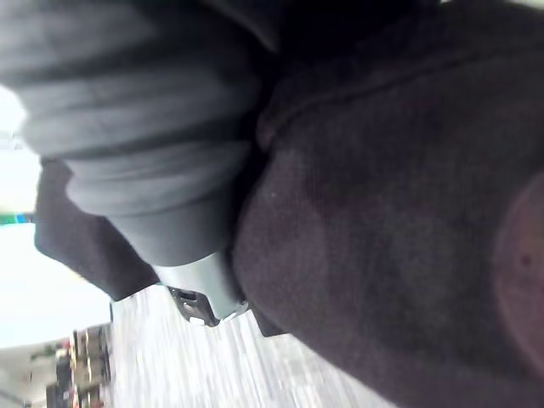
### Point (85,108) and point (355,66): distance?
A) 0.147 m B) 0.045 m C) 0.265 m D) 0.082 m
B) 0.045 m

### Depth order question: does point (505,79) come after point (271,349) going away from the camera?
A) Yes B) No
B) No

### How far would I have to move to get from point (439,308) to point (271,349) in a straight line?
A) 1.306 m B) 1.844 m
A) 1.306 m

